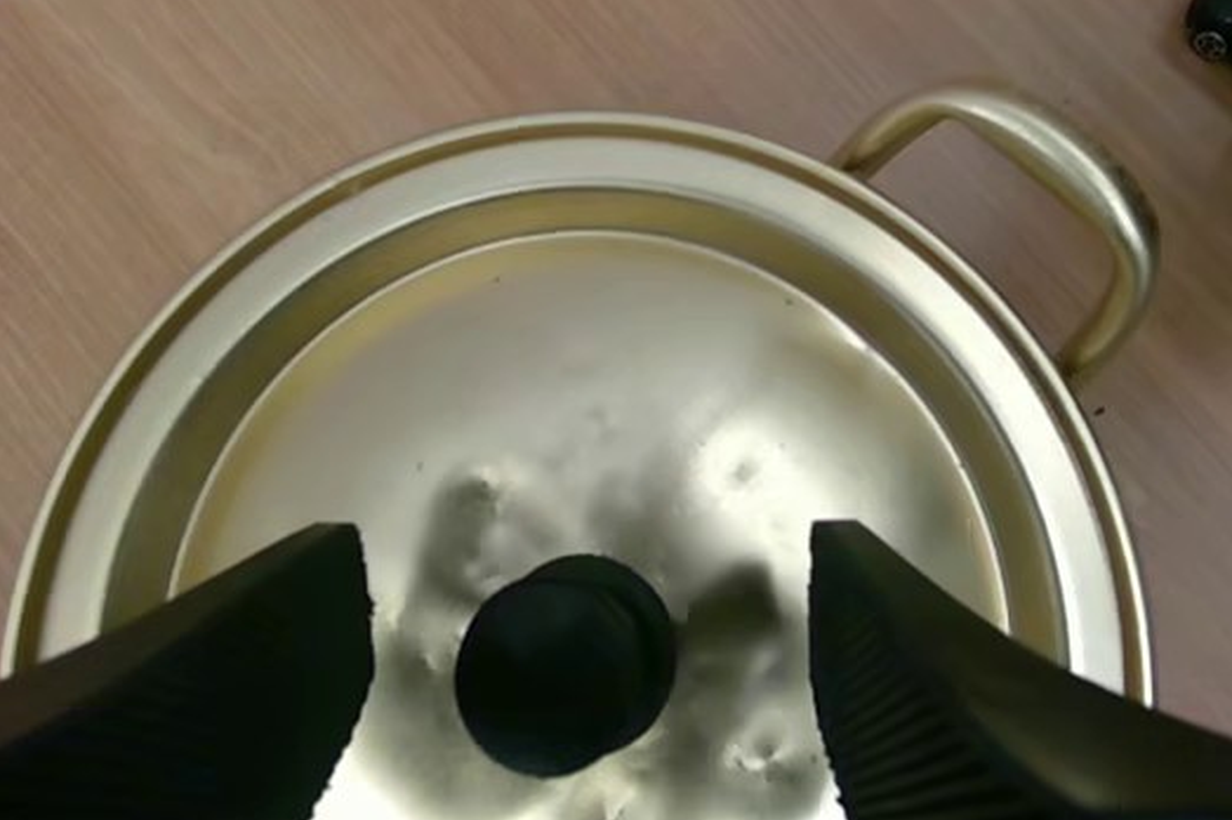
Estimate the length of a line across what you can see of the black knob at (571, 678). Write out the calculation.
True size ≈ 2.5 cm
Opposite edges: (520, 580), (611, 753)
Size in pixels = √((611 − 520)² + (753 − 580)²) = 195 px
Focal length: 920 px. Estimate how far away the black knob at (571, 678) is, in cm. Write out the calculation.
Depth = focal length × true size / size in pixels = 920 × 2.5 / 195 = 11.8 cm
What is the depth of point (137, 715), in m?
0.078
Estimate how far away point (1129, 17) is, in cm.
24.2
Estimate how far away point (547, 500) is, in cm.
15.2
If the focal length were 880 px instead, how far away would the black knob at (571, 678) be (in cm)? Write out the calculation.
Depth = focal length × true size / size in pixels = 880 × 2.5 / 195 = 11.3 cm
